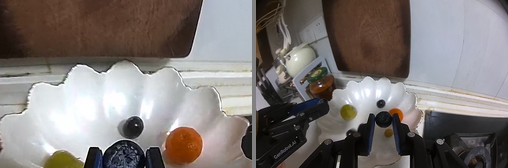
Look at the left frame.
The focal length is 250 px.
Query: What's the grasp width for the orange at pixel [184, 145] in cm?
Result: 4.6
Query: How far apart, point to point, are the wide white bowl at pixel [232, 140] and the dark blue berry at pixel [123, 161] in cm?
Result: 20.6
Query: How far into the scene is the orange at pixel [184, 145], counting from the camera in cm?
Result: 27.7
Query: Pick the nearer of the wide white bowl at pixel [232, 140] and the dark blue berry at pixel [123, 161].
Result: dark blue berry
